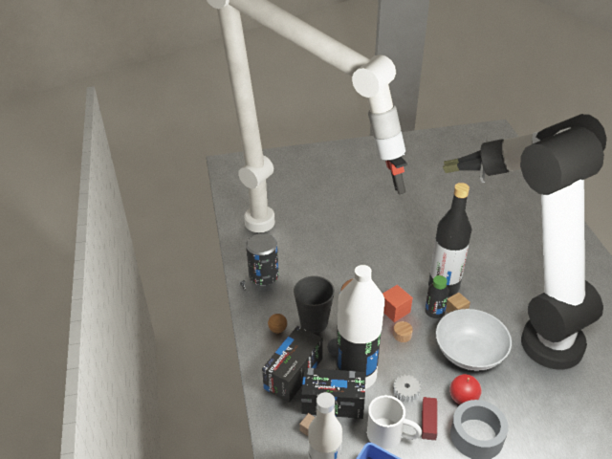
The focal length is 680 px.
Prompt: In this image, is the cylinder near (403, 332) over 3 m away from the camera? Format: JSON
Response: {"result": false}

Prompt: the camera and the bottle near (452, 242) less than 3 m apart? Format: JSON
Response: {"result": true}

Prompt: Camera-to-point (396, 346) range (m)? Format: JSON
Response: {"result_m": 1.5}

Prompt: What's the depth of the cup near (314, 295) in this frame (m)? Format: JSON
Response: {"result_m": 1.6}

